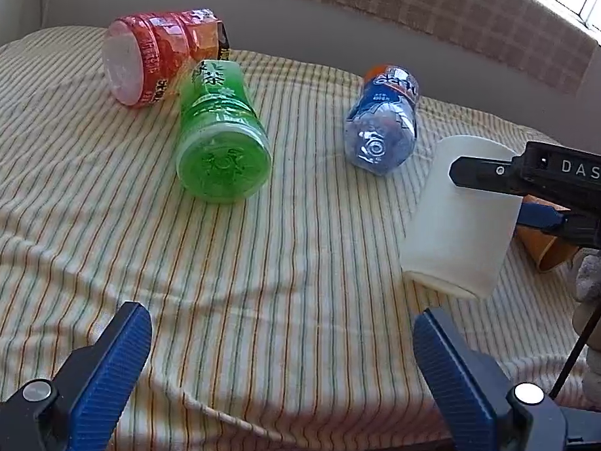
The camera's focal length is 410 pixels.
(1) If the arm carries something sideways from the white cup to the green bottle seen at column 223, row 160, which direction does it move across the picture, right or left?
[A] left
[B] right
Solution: A
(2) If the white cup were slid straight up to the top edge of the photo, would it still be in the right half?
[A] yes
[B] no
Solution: A
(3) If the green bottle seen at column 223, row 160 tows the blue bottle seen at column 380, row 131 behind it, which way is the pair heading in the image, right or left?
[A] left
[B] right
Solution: A
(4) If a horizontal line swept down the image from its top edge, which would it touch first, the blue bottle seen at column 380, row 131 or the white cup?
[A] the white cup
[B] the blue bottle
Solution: B
